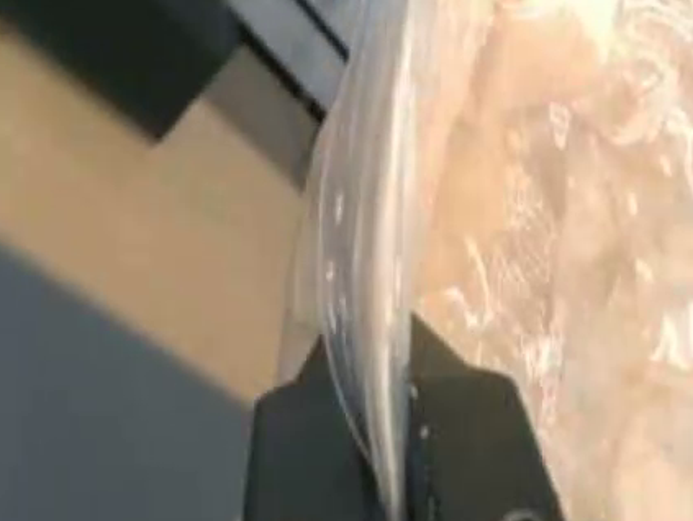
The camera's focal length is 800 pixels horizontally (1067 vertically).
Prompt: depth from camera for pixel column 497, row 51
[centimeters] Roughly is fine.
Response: 19 cm

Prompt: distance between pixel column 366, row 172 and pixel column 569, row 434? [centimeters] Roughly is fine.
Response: 9 cm

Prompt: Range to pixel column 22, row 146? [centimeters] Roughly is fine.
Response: 46 cm

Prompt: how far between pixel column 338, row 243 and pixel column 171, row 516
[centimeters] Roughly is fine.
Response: 33 cm

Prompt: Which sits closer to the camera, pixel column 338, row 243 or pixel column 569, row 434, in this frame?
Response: pixel column 338, row 243

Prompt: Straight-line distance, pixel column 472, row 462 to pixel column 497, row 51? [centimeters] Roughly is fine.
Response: 10 cm

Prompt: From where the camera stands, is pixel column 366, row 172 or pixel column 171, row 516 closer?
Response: pixel column 366, row 172

